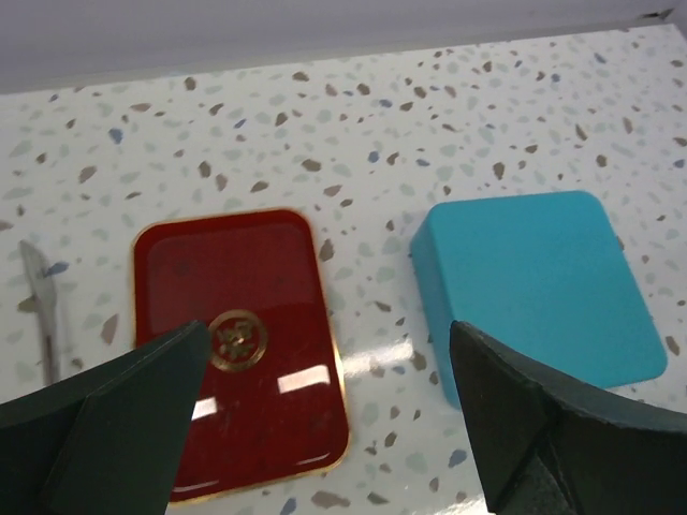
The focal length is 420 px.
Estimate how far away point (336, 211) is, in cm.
43.9
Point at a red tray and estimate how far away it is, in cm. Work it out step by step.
Location: (234, 273)
Opposite edges: (208, 218), (266, 482)
Apparent size = √((266 - 208)² + (482 - 218)²) = 270 px
True size ≈ 24.1 cm
Depth = focal length · true size / apparent size = 420 · 24.1 / 270 = 37.5 cm
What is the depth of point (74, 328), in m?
0.36
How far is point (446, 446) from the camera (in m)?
0.36
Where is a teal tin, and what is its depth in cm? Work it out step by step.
Location: (530, 268)
Opposite edges: (424, 309), (635, 280)
Apparent size = √((635 - 424)² + (309 - 280)²) = 213 px
True size ≈ 19.0 cm
Depth = focal length · true size / apparent size = 420 · 19.0 / 213 = 37.5 cm
